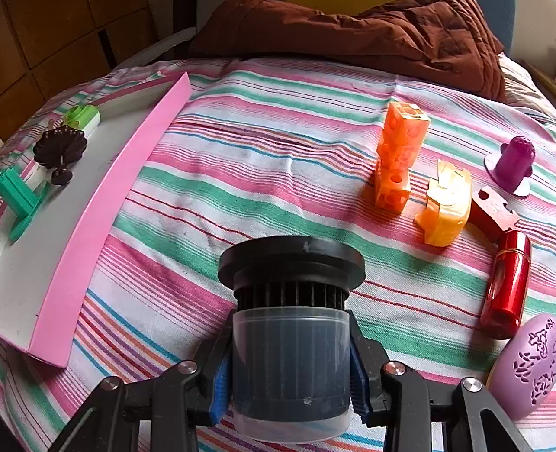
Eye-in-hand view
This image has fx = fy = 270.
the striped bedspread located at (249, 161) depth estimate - 0.188 meters.
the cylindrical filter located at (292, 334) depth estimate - 0.077 meters.
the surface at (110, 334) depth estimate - 0.113 meters.
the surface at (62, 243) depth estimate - 0.155 meters.
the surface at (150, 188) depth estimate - 0.179 meters.
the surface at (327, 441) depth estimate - 0.083 meters.
